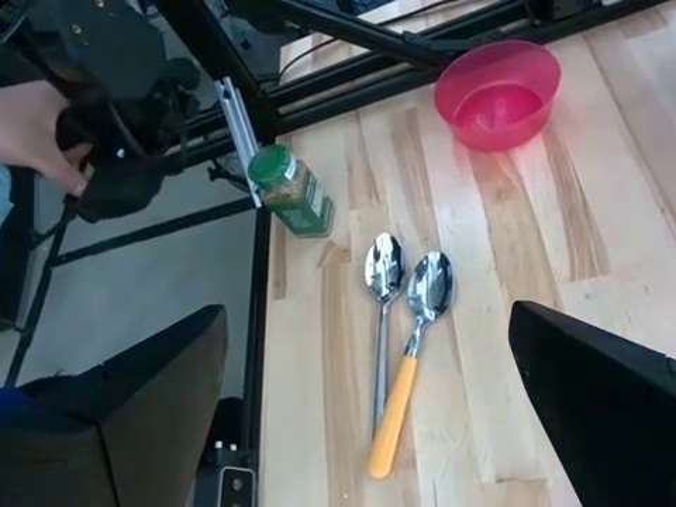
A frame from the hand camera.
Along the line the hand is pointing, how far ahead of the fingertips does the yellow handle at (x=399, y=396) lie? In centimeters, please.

Approx. 20.8 cm.

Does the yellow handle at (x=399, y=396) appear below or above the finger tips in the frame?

Below.

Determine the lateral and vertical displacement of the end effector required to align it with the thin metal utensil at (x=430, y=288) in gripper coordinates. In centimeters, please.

7.1 cm to the right, then 11.5 cm down.

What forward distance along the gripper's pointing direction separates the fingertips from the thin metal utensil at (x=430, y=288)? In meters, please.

Approx. 0.264 m.

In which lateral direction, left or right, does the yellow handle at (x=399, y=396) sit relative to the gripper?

Right.

